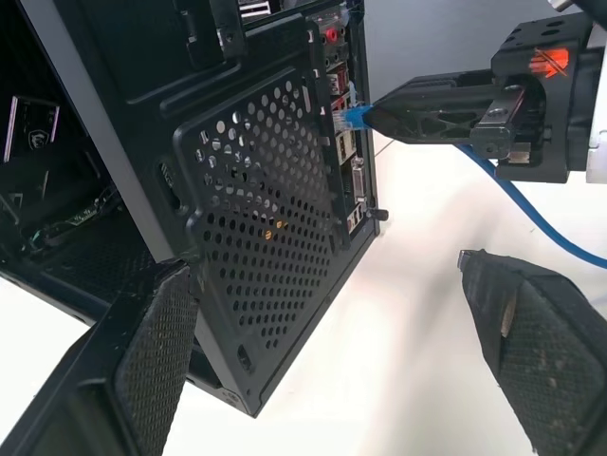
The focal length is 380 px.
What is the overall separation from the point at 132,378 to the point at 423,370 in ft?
0.674

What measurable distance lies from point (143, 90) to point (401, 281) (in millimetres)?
229

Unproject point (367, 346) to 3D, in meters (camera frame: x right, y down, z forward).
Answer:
(0.043, 0.078, 0.250)

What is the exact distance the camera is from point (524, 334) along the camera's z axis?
7.2 cm

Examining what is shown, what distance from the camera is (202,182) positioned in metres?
0.158

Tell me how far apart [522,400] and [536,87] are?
124 mm

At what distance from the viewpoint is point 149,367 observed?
0.066 meters

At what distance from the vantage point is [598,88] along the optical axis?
13.2 centimetres

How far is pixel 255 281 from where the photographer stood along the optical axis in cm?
19.9

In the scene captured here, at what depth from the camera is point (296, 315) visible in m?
0.242

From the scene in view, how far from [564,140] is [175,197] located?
0.512 feet

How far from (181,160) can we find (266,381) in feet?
0.472

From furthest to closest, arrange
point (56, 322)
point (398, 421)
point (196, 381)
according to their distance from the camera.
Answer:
point (56, 322) > point (196, 381) > point (398, 421)

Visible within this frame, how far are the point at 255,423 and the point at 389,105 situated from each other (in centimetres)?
19.6

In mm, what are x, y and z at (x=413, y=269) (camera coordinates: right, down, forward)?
(89, 32, 303)

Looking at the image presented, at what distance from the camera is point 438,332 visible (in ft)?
0.817

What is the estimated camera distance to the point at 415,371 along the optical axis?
228 mm

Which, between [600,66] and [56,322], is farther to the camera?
[56,322]

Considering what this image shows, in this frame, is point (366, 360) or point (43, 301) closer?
point (366, 360)

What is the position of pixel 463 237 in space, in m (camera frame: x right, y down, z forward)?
(0.138, 0.007, 0.321)

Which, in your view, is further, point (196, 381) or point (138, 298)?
point (196, 381)

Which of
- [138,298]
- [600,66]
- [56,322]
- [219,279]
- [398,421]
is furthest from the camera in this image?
[56,322]

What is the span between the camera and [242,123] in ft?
0.563
